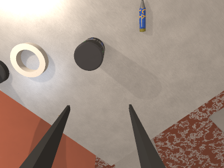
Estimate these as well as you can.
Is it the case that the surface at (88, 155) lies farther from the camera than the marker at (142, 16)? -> Yes
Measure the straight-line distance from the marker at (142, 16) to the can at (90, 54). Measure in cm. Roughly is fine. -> It comes to 19 centimeters.
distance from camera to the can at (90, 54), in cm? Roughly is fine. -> Around 31 centimeters.
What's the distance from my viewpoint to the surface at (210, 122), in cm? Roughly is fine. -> The surface at (210, 122) sits about 147 centimeters away.
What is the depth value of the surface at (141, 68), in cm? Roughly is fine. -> Approximately 44 centimeters.
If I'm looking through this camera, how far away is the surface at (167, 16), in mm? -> Estimated at 370 millimeters.
